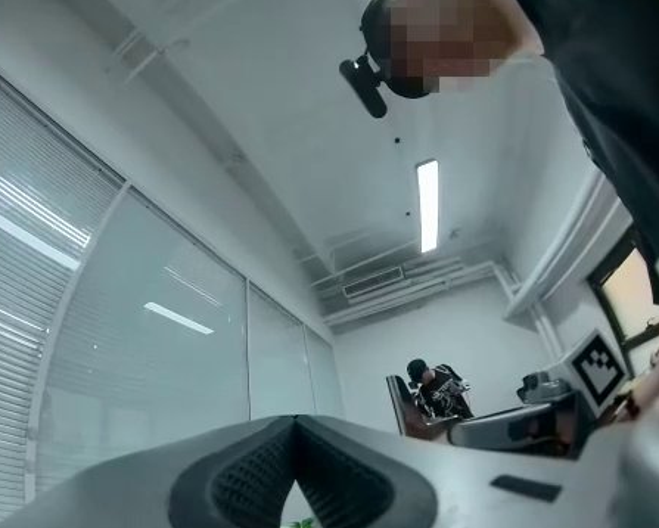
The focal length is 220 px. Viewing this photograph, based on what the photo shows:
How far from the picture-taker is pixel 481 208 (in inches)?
128.17

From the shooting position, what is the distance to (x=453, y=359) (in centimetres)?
311.2

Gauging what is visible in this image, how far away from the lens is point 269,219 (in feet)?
9.82

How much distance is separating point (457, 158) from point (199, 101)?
299.0 cm

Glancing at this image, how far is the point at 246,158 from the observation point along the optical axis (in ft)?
7.74

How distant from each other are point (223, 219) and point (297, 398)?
71.35 inches

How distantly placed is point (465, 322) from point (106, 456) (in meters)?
4.25

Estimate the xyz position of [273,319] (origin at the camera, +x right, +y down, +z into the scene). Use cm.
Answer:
(-53.1, 52.7, 203.2)

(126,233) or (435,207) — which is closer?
(126,233)

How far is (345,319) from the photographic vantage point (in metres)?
3.76

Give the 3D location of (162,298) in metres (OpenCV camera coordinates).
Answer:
(-0.857, 0.157, 0.944)

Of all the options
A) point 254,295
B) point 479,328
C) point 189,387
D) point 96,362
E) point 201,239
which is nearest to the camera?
point 96,362

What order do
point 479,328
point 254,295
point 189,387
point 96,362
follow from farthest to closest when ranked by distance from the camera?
1. point 479,328
2. point 254,295
3. point 189,387
4. point 96,362

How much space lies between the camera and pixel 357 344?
11.907ft

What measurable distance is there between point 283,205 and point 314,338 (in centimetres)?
180.8

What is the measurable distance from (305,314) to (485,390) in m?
2.92

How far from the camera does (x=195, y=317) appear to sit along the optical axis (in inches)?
43.78

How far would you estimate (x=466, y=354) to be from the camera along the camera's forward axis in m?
3.09

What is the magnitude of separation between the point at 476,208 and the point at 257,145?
10.490 feet

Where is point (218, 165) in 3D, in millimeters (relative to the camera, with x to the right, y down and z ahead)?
(-1210, -1165, 2293)

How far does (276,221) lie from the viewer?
3042 mm

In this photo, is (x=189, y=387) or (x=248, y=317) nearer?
(x=189, y=387)

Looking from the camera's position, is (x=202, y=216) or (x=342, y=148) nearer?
(x=202, y=216)
